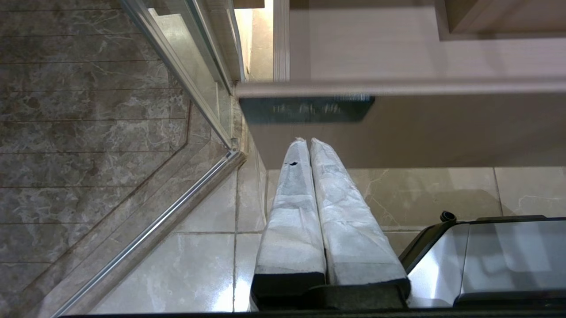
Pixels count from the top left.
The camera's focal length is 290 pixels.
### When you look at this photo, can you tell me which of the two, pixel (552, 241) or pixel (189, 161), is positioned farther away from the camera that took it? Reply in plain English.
That would be pixel (189, 161).

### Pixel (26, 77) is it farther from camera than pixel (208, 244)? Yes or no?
yes

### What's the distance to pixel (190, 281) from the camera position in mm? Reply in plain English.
Depth: 592 mm.

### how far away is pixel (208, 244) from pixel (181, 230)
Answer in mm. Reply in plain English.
roughly 66 mm

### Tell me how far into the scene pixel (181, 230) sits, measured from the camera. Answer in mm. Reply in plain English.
617 mm or so.

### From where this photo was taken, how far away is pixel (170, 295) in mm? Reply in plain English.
Somewhere near 586 mm.

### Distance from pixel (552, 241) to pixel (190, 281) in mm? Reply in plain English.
I'd say 613 mm.

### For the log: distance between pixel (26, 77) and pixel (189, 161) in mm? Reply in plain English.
About 492 mm, straight-line.

